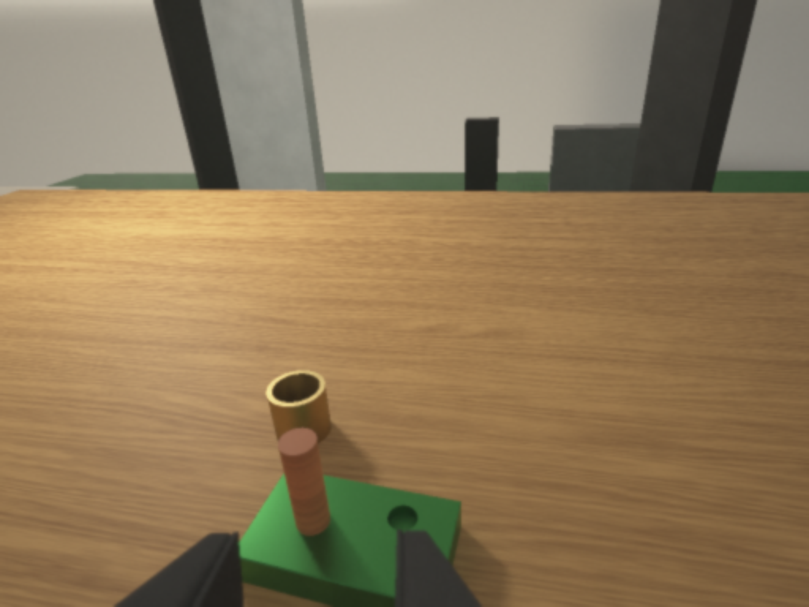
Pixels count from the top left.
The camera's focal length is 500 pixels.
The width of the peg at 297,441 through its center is 0.6 inches.
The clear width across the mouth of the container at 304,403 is 1.0 inches.
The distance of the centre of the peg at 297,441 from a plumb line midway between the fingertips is 3.1 inches.
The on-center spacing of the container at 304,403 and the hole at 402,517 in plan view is 3.6 inches.
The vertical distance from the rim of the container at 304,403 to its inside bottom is 1.0 inches.
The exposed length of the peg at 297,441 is 1.7 inches.
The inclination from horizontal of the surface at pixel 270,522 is 0 degrees.
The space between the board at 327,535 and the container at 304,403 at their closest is 1.1 inches.
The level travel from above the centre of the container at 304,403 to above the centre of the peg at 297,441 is 2.9 inches.
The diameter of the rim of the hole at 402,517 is 0.5 inches.
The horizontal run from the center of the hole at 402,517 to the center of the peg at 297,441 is 1.4 inches.
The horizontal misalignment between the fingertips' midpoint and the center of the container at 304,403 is 6.0 inches.
